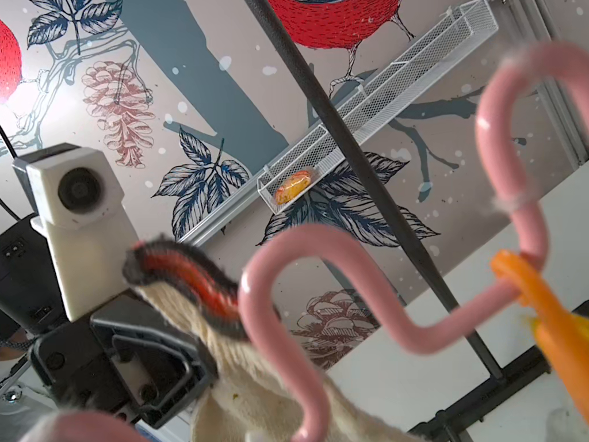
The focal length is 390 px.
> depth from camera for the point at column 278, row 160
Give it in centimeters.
It's roughly 72.4 cm from the lens.
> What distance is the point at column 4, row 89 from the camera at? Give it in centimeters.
I'd estimate 66.9 cm.
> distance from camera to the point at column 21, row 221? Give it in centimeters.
I'd estimate 25.6 cm.
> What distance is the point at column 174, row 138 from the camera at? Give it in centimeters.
The camera is 71.7 cm from the point at column 174, row 138.
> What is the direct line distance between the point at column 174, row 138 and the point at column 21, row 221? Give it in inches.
Around 19.0 in.
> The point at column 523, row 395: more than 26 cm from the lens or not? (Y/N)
Y
